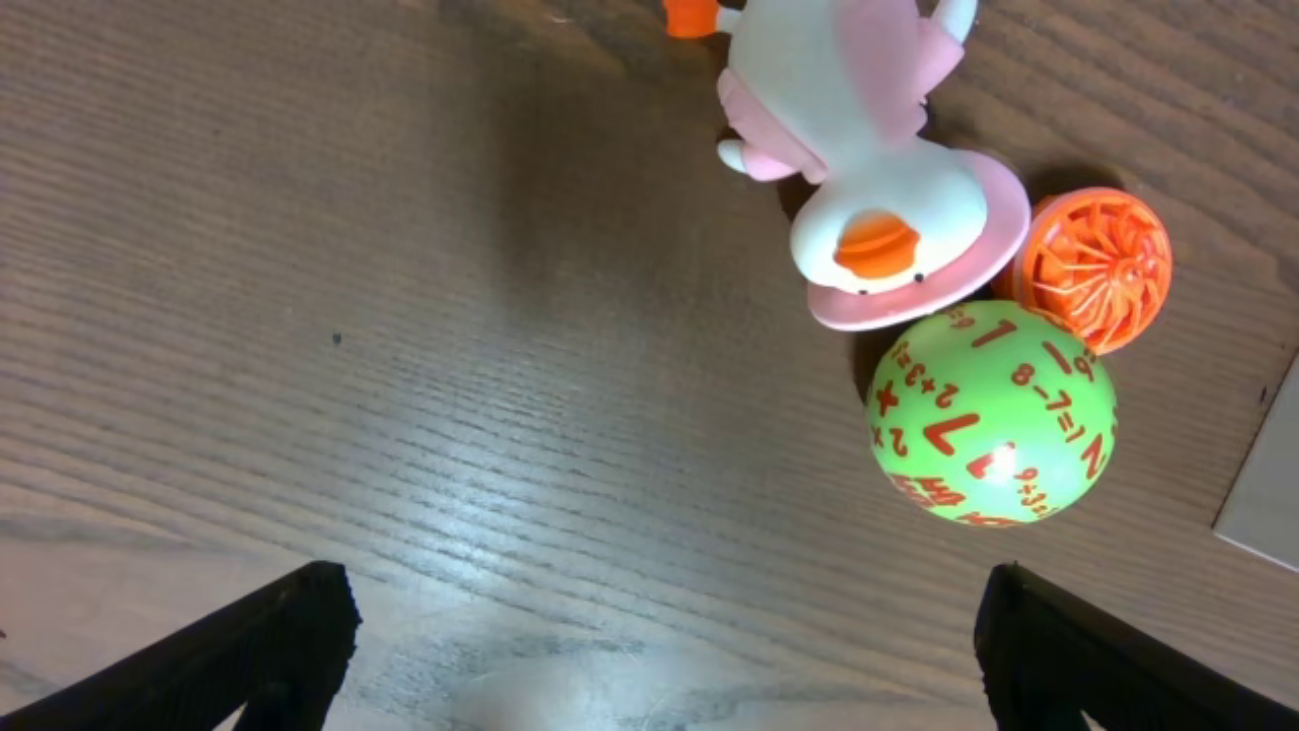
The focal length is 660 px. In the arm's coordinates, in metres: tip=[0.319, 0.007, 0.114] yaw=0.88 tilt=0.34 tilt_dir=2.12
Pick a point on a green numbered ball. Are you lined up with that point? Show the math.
Green numbered ball: at (989, 399)
Where the gripper would land: (607, 418)
Offset right in the image ≈ 0.093 m
Offset up in the image ≈ 0.017 m
Image right, in the arm's axes = (cos(yaw), sin(yaw)) = (cos(0.88), sin(0.88)) = (0.637, 0.771)
Image up, in the arm's axes = (-sin(yaw), cos(yaw)) = (-0.771, 0.637)
Move = offset right × image right + offset up × image up = 0.093 × (0.637, 0.771) + 0.017 × (-0.771, 0.637) = (0.046, 0.083) m
New position = tip + move = (0.319, 0.007) + (0.046, 0.083) = (0.365, 0.090) m
Length of the move = √(0.046² + 0.083²) = 0.095 m
Lined up (within 0.02 m)? 0.095 ≥ 0.02, so no
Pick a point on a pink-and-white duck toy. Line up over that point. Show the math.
Pink-and-white duck toy: at (914, 220)
Where the gripper would land: (607, 418)
Offset right in the image ≈ 0.076 m
Offset up in the image ≈ 0.062 m
Image right, in the arm's axes = (cos(yaw), sin(yaw)) = (cos(0.88), sin(0.88)) = (0.637, 0.771)
Image up, in the arm's axes = (-sin(yaw), cos(yaw)) = (-0.771, 0.637)
Move = offset right × image right + offset up × image up = 0.076 × (0.637, 0.771) + 0.062 × (-0.771, 0.637) = (0.001, 0.098) m
New position = tip + move = (0.319, 0.007) + (0.001, 0.098) = (0.320, 0.105) m
Length of the move = √(0.001² + 0.098²) = 0.098 m
Lined up already (within 0.02 m)? 0.098 ≥ 0.02, so no
